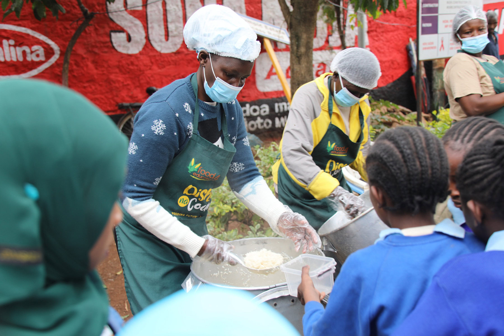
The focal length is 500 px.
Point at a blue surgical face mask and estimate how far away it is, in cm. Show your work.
Location: (220, 88)
Edges: (203, 73), (234, 100)
Span in pixels = sqrt((234 - 203)**2 + (100 - 73)**2) = 41 px
True span ~ 11.2 cm
Depth = focal length * true span / span in pixels = 500 * 11.2 / 41 = 136.6 cm
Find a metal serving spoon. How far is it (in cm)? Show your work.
Location: (254, 270)
Edges: (229, 255), (269, 272)
Span in pixels = sqrt((269 - 229)**2 + (272 - 255)**2) = 43 px
True span ~ 11.8 cm
Depth = focal length * true span / span in pixels = 500 * 11.8 / 43 = 137.2 cm
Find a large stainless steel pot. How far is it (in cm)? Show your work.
Location: (350, 232)
Edges: (323, 250), (377, 215)
Span in pixels = sqrt((377 - 323)**2 + (250 - 215)**2) = 64 px
True span ~ 16.9 cm
Depth = focal length * true span / span in pixels = 500 * 16.9 / 64 = 132.0 cm
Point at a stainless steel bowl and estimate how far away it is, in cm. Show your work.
Location: (242, 272)
Edges: (197, 277), (321, 250)
Span in pixels = sqrt((321 - 197)**2 + (277 - 250)**2) = 127 px
True span ~ 36.2 cm
Depth = focal length * true span / span in pixels = 500 * 36.2 / 127 = 142.5 cm
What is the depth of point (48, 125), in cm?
69.5
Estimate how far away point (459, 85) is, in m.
1.913
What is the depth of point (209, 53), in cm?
137.1
